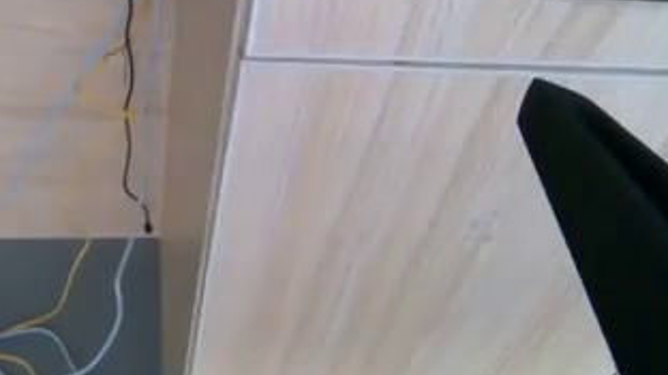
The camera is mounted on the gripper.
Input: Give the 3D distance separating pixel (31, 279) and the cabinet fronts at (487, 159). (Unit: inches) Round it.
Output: about 35 in
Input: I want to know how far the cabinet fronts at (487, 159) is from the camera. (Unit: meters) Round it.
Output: about 0.52 m
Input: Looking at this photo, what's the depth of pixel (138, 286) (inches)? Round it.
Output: about 47 in
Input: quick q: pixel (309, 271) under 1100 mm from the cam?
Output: yes
